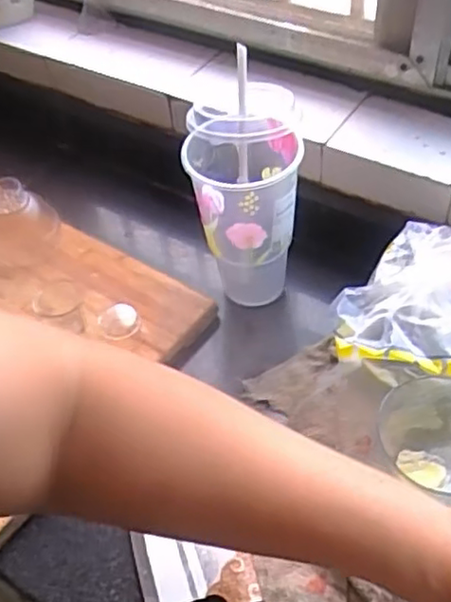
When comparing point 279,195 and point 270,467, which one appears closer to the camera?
point 270,467

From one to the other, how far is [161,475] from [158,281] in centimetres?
41.4

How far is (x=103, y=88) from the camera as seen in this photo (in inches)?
31.97

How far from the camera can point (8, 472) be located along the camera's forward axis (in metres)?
0.284

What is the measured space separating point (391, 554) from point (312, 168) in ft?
1.527

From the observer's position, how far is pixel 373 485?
12.76 inches

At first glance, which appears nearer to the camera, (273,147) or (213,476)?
(213,476)

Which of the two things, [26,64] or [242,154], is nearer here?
[242,154]

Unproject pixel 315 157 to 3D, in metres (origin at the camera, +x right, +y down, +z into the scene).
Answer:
(0.094, -0.151, 0.684)

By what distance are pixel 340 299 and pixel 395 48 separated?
307 millimetres

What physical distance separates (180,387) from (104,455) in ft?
0.155

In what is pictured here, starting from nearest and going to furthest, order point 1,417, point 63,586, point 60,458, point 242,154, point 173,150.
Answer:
point 1,417 < point 60,458 < point 63,586 < point 242,154 < point 173,150

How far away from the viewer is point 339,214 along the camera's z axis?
2.258 ft

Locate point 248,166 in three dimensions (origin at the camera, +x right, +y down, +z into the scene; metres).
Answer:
(0.023, -0.131, 0.634)

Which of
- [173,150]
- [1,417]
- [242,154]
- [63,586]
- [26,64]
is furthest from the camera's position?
[26,64]

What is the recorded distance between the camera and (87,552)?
0.537m

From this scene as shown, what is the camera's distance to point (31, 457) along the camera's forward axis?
29.1cm

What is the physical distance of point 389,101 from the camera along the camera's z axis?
70.6cm

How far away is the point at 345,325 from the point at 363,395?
0.321ft

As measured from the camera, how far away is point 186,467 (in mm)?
314

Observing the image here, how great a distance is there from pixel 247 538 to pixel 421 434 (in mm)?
216

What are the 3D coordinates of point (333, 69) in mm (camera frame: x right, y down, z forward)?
(122, -264, 737)

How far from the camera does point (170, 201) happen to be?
0.848 m
